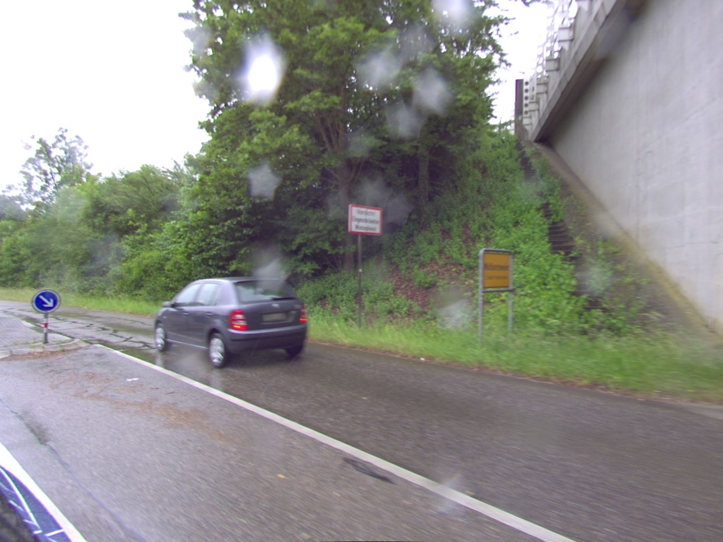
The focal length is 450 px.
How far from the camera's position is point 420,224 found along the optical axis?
1750 cm

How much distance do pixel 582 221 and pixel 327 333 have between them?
378 inches

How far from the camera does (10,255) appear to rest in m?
42.6

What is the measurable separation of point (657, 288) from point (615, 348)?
4049 millimetres

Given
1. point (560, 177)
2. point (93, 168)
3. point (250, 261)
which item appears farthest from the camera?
point (93, 168)

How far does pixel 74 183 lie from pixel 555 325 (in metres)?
41.0

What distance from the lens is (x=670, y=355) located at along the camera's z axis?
20.2 feet

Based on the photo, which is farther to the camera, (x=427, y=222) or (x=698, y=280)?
(x=427, y=222)

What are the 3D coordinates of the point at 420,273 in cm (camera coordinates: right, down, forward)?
(173, 9, 1303)

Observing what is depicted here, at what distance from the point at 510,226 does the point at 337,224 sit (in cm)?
549

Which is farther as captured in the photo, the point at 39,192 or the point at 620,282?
the point at 39,192

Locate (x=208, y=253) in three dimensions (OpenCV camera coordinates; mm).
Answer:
(-5548, -633, 16597)

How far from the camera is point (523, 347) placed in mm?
7609

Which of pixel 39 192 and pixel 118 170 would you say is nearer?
pixel 118 170

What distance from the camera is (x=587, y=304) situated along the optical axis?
8634 mm

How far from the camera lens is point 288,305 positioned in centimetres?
794

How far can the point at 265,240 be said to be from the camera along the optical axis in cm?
1654

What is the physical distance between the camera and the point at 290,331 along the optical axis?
6695mm

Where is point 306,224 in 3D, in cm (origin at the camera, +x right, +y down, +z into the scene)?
(-205, -169, 1701)

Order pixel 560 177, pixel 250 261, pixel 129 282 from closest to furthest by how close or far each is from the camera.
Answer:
pixel 250 261, pixel 560 177, pixel 129 282

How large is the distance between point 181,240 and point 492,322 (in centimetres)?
1448

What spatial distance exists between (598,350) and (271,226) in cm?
1197

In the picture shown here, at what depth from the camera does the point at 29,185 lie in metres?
38.1
